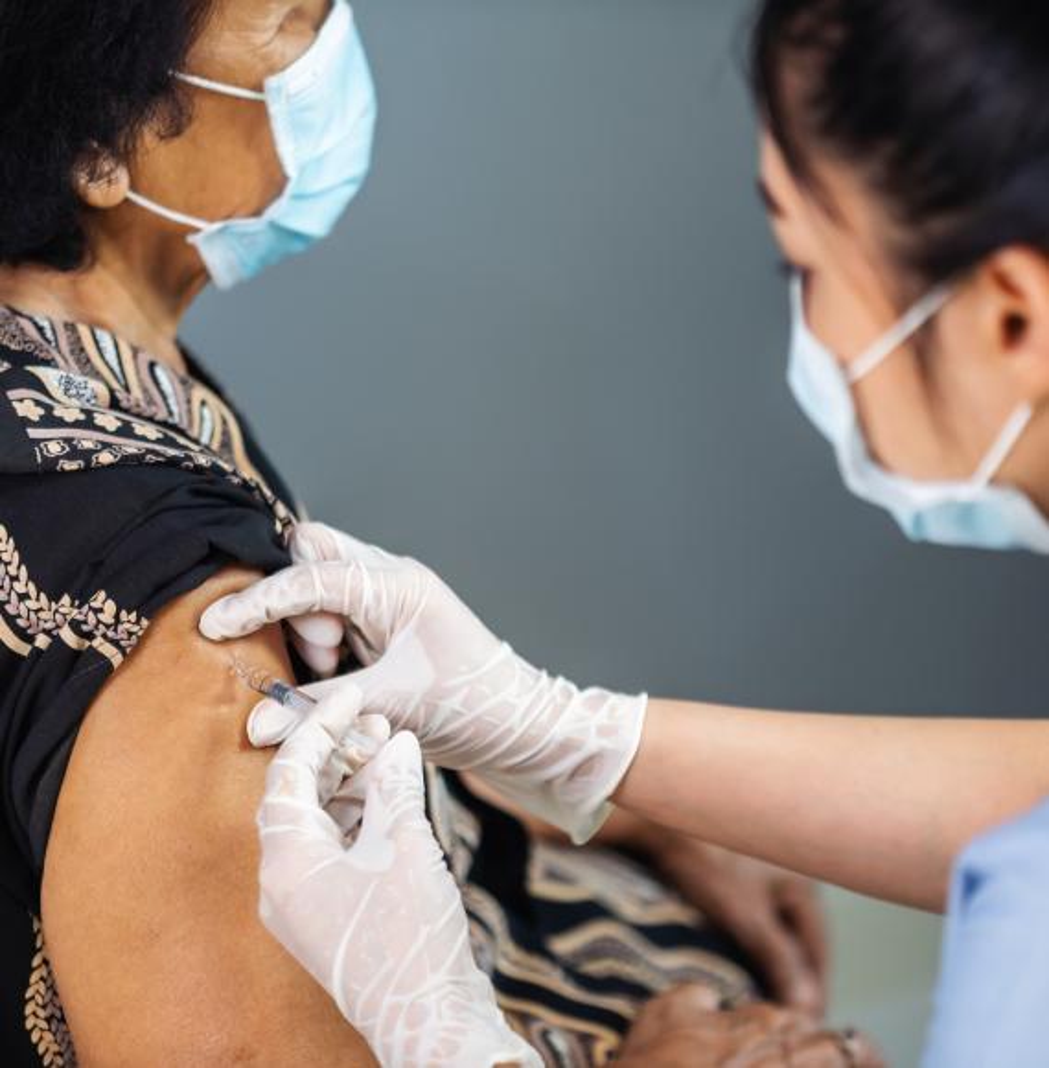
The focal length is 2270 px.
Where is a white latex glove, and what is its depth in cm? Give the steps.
Position in the image: (440, 678)
Edges: (264, 579), (617, 781)
Size in pixels = √((617 − 264)² + (781 − 579)²) = 407 px
Actual size ≈ 18.3 cm
Distance from the camera = focal length × actual size ÷ size in pixels = 2270 × 18.3 ÷ 407 = 102.1 cm
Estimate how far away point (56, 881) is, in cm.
91.1
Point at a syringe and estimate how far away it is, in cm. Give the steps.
Position in the image: (304, 704)
Edges: (234, 660), (372, 755)
Size in pixels = √((372 − 234)² + (755 − 660)²) = 168 px
Actual size ≈ 7.0 cm
Distance from the camera = focal length × actual size ÷ size in pixels = 2270 × 7.0 ÷ 168 = 94.6 cm
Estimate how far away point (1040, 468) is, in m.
0.872
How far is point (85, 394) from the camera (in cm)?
97.8
